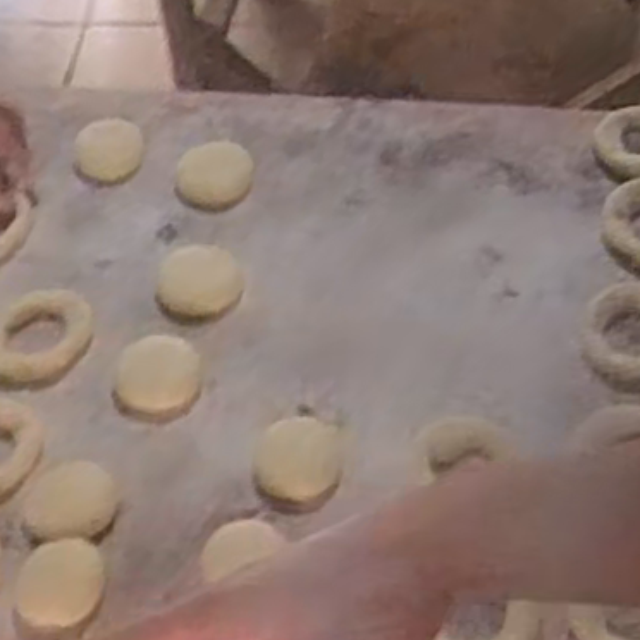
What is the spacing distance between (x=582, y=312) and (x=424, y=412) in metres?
0.118

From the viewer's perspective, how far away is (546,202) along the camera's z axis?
0.761m

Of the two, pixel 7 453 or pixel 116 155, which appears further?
pixel 116 155

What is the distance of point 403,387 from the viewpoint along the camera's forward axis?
2.220 ft

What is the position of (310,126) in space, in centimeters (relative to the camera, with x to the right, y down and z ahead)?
(-0.6, -13.2, 81.9)

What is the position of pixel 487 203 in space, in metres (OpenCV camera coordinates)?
(0.109, -0.075, 0.763)

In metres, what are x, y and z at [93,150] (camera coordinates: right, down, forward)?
(-0.151, -0.112, 0.811)

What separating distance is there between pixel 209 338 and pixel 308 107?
0.693 ft

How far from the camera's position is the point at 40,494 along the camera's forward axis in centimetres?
64.5

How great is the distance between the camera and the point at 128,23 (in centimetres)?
256.1

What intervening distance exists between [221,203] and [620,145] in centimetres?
26.5

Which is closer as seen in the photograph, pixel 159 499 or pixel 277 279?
pixel 159 499

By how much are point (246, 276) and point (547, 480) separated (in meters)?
0.338

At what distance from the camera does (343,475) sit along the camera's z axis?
2.092 feet

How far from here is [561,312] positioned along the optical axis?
70.5 cm

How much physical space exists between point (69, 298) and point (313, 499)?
20.8 centimetres

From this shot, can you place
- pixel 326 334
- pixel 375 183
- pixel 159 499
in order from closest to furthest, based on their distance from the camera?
pixel 159 499 < pixel 326 334 < pixel 375 183

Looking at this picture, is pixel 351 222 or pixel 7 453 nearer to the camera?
pixel 7 453

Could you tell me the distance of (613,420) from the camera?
638mm

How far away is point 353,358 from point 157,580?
0.571 ft

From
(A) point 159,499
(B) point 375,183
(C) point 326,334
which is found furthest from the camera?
(B) point 375,183

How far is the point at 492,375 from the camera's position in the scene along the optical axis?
680mm

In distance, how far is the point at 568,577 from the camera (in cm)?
44.3
